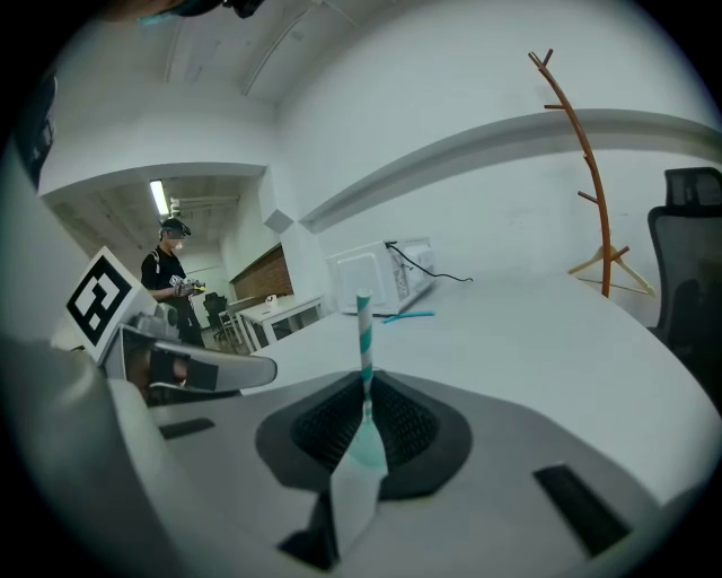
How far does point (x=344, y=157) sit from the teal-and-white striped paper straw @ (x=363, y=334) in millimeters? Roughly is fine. 1324 mm.
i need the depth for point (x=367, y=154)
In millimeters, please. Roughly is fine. 914 mm.
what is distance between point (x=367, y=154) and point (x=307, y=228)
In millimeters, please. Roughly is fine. 923 mm.
